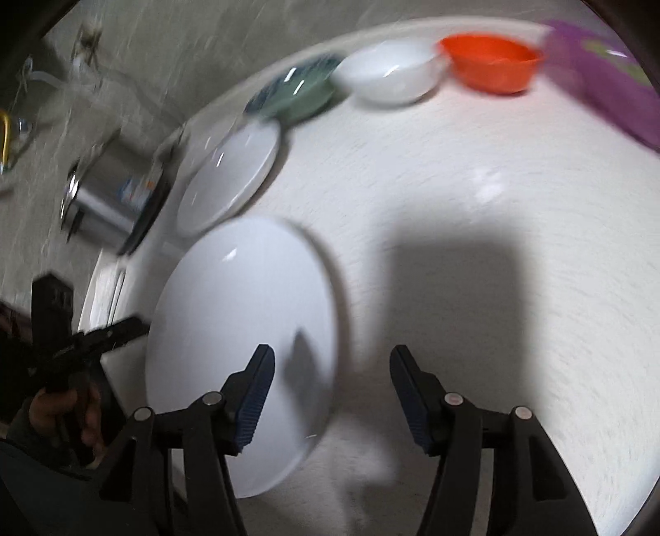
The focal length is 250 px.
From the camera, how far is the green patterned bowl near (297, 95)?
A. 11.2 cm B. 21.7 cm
B
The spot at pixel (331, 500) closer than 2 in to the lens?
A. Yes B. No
B
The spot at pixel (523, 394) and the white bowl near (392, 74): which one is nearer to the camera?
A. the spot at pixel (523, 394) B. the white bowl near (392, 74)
A
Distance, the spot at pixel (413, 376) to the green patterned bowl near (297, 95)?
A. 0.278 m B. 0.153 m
A
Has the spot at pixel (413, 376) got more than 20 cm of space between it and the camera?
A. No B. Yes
A
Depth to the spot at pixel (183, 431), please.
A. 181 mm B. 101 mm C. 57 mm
C
